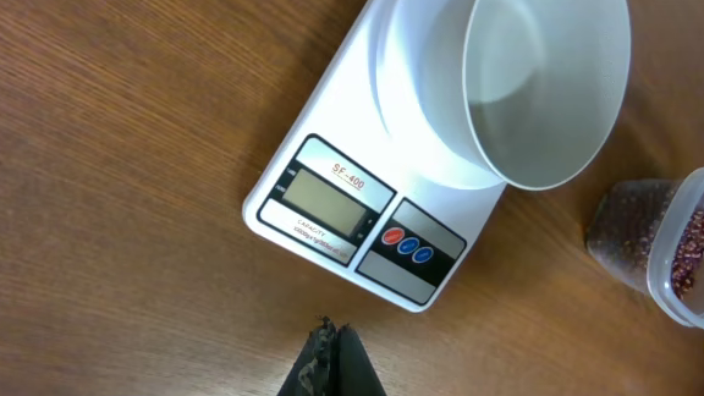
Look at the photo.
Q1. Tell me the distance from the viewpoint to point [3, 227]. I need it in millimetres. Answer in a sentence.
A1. The camera sees point [3, 227] at a depth of 172 millimetres.

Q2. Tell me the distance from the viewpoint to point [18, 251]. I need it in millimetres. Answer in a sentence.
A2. The camera sees point [18, 251] at a depth of 177 millimetres.

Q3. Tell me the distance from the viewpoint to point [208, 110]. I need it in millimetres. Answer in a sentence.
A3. The camera sees point [208, 110] at a depth of 205 millimetres.

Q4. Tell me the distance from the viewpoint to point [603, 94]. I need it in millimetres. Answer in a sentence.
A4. The camera sees point [603, 94] at a depth of 229 millimetres.

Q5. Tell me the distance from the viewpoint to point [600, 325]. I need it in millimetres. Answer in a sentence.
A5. The camera sees point [600, 325] at a depth of 425 millimetres.

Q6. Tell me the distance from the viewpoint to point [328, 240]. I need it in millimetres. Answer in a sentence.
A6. The camera sees point [328, 240] at a depth of 233 millimetres.

